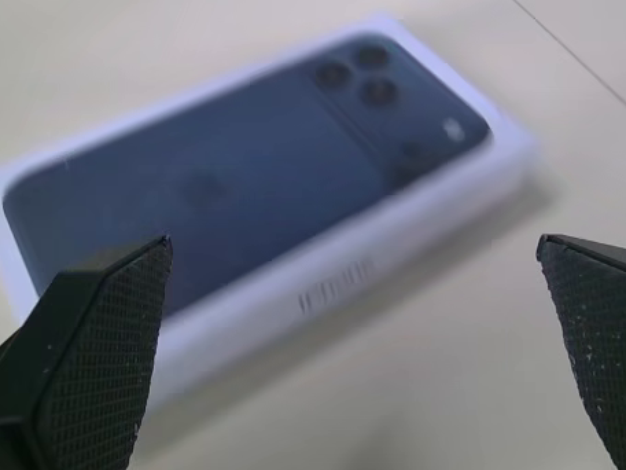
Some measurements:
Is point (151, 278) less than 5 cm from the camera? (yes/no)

No.

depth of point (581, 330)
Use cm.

About 9.0 cm.

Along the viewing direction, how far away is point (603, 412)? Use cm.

About 8.3 cm.

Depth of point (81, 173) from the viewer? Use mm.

About 179 mm.

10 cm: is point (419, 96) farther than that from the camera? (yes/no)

Yes.

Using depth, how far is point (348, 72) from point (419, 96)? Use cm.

About 3.0 cm.

